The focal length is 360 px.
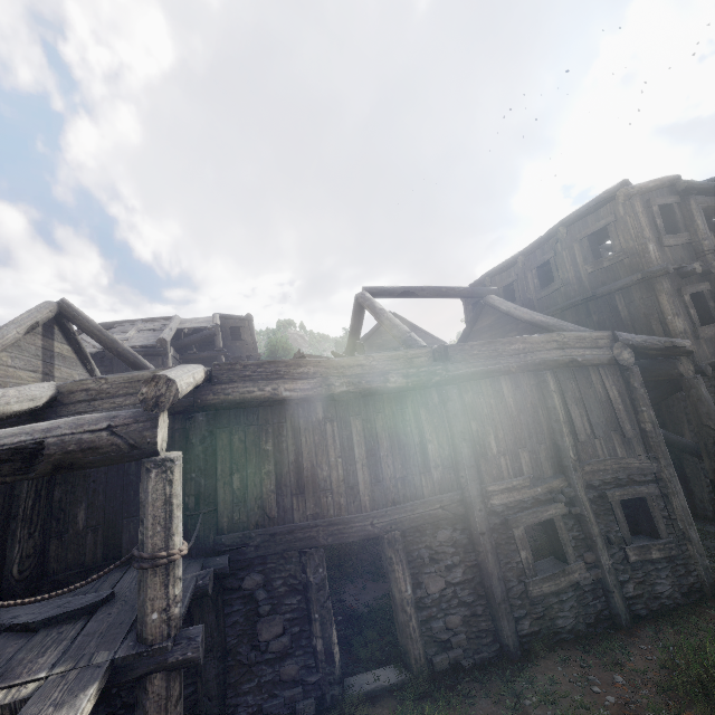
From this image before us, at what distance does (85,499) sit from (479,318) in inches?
500

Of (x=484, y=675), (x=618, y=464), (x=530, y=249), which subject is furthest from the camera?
(x=530, y=249)

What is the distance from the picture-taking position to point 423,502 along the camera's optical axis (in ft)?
21.7

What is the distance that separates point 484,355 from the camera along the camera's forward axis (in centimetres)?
770

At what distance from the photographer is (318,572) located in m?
5.95

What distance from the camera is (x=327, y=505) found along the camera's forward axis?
6.29 m

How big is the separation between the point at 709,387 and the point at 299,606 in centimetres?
1522

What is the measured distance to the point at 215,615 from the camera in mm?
5508

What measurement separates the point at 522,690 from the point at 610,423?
544 cm

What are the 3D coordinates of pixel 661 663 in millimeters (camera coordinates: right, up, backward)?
(4916, -4934, -5773)

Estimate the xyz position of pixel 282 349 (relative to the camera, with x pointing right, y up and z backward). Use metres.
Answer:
(-9.11, 1.01, -43.19)

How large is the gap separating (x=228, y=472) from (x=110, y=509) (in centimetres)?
178

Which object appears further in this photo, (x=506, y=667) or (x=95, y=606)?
(x=506, y=667)

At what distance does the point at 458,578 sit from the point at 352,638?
2678mm

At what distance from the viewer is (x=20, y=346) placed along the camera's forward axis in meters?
8.83

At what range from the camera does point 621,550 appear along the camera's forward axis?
7379mm

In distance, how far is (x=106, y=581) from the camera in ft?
16.1

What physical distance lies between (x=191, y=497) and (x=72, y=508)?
1.69 meters

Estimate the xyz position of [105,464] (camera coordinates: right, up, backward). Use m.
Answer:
(-2.69, -1.14, -3.82)

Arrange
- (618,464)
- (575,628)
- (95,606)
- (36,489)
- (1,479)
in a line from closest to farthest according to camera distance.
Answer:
(1,479), (95,606), (36,489), (575,628), (618,464)

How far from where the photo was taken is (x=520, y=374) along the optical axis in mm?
7801

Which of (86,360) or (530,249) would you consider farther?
(530,249)

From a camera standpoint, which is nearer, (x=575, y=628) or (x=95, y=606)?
(x=95, y=606)
